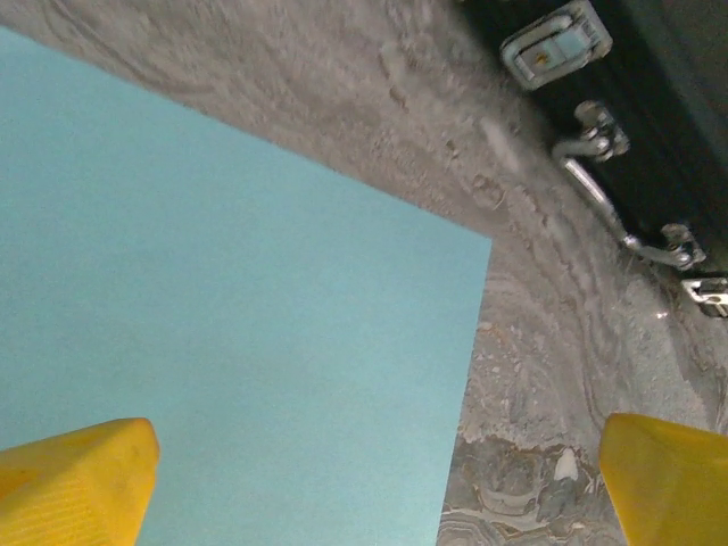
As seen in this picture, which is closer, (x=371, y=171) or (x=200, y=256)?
(x=200, y=256)

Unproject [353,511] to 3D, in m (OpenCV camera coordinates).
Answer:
(-0.007, 0.095, 0.178)

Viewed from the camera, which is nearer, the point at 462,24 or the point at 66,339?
the point at 66,339

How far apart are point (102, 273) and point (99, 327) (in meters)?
0.016

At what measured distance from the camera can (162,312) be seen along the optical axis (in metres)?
0.143

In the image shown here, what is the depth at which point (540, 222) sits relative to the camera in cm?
24.0

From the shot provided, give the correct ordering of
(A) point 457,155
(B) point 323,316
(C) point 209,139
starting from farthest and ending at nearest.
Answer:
(A) point 457,155, (B) point 323,316, (C) point 209,139

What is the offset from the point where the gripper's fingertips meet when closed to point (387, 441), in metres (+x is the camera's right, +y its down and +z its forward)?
(0.006, 0.035, 0.094)

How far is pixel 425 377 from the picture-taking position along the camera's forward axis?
19.8 centimetres

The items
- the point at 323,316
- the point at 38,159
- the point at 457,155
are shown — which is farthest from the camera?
the point at 457,155

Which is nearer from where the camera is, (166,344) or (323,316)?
(166,344)

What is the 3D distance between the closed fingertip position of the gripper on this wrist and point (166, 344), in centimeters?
8.5

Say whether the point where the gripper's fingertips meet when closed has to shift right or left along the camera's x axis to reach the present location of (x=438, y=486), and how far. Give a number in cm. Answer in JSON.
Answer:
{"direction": "right", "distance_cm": 3.0}

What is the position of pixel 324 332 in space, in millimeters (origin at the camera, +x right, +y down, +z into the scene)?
(-17, 23, 173)

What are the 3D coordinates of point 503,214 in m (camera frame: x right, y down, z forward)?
(0.067, -0.030, 0.225)

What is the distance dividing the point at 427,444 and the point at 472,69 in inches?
6.98

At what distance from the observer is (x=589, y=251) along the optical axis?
0.861ft

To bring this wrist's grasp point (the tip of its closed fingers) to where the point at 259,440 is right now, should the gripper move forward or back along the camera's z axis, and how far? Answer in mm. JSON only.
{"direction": "forward", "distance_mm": 66}

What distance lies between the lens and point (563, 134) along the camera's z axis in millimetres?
229

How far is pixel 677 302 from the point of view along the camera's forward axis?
31.7cm

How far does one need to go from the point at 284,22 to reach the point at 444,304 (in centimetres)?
13.2

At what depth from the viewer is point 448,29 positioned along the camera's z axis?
0.683 ft

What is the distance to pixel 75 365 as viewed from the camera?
0.428 feet

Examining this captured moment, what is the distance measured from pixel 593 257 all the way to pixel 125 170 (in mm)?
245

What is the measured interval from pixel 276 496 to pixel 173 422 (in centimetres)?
4.8

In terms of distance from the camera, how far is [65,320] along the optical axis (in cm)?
12.9

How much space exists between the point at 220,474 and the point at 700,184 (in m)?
0.252
